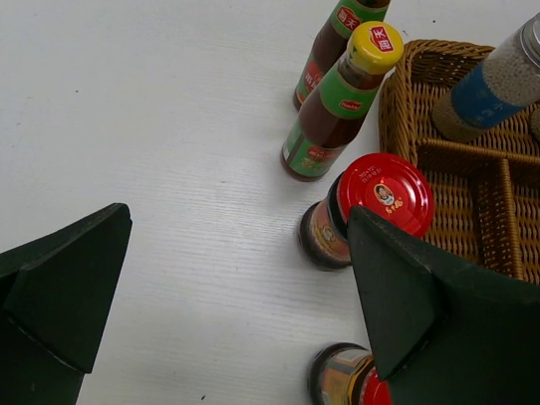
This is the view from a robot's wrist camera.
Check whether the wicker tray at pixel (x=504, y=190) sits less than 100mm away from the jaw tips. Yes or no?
no
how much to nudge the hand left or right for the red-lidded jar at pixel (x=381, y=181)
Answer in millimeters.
93mm to the right
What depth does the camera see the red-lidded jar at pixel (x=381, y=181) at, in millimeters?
263mm
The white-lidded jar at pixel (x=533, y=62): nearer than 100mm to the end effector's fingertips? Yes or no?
no
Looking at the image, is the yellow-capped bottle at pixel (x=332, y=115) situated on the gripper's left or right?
right
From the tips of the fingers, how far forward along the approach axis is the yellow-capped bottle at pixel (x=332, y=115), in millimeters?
135mm
